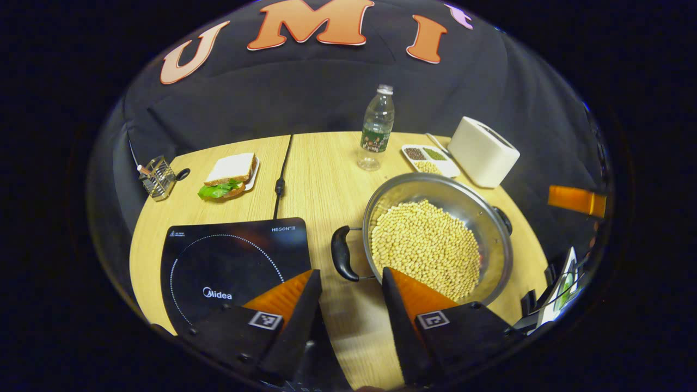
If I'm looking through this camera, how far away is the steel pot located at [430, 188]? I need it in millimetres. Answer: Looks like 287 millimetres.
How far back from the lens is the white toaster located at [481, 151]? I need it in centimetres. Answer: Depth: 33.8 centimetres.
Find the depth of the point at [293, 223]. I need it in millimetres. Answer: 223 millimetres from the camera.
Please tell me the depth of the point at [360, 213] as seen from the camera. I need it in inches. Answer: Estimated at 12.0 inches.
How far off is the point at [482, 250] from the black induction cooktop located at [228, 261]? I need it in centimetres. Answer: About 39.6 centimetres.
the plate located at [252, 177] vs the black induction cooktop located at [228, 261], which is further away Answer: I think the plate.
